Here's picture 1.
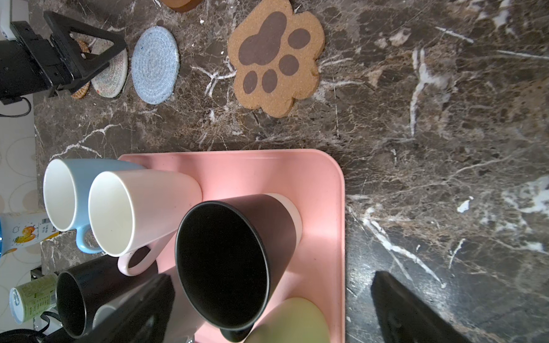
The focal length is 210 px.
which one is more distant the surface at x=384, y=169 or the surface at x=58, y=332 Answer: surface at x=58, y=332
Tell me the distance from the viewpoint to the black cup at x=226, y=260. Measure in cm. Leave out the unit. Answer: 21.3
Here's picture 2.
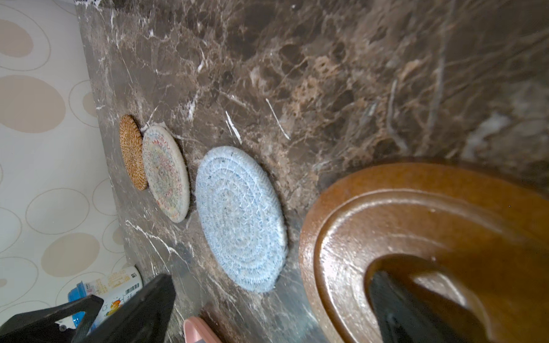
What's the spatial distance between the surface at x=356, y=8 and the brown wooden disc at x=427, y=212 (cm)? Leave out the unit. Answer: 7.9
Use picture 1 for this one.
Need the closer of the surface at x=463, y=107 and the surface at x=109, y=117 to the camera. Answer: surface at x=463, y=107
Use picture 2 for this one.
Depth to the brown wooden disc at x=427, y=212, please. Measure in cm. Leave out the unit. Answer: 7.4
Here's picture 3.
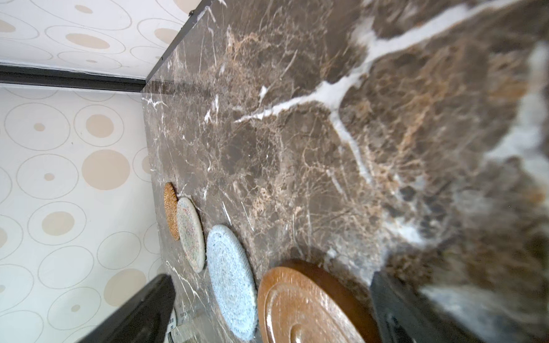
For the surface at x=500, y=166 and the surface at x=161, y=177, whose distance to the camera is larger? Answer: surface at x=161, y=177
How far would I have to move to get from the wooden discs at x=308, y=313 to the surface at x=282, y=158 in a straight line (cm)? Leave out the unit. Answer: 8.7
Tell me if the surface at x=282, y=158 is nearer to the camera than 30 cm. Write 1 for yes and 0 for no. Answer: 1
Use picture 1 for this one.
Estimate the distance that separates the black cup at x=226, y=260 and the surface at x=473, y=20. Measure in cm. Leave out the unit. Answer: 28.9
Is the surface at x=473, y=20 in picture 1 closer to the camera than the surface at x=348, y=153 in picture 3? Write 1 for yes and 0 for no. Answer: 0
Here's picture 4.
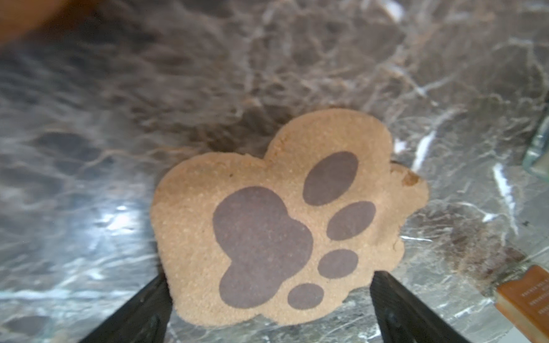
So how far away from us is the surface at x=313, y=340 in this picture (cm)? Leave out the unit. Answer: 15.7
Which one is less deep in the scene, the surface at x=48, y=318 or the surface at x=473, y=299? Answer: surface at x=48, y=318
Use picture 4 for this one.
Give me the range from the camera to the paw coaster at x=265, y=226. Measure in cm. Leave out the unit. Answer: 8.3
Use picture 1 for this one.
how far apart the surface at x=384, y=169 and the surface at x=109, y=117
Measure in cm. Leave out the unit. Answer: 45.6
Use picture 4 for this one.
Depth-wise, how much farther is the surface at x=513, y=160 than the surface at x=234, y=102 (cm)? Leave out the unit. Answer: 4.6
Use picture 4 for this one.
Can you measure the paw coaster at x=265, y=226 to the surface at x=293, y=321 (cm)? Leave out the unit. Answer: 7.3
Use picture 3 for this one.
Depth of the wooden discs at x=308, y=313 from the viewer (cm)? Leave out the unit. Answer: 12.4
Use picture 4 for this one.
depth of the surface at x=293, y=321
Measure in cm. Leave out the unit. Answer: 12.2
